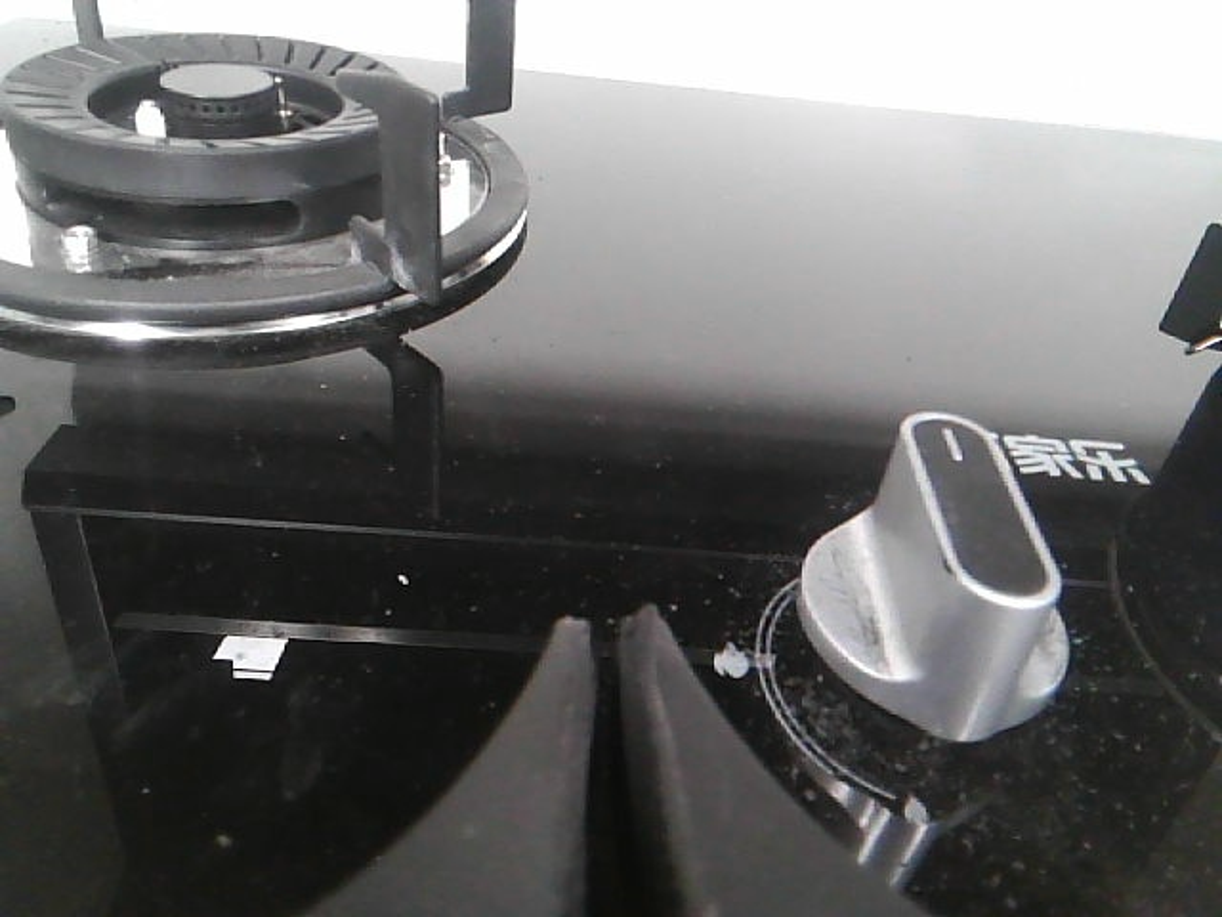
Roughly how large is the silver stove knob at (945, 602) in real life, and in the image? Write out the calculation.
Real span ≈ 4.1 cm
Opposite edges: (873, 702), (1022, 497)
Span in pixels = √((1022 - 873)² + (702 - 497)²) = 253 px
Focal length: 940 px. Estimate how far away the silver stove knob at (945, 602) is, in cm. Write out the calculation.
Depth = focal length · real span / span in pixels = 940 · 4.1 / 253 = 15.2 cm
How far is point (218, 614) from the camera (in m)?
0.172
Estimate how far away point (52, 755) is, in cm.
14.5
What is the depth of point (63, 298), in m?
0.234
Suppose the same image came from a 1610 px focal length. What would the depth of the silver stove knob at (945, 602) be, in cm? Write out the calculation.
Depth = focal length · real span / span in pixels = 1610 · 4.1 / 253 = 26.1 cm
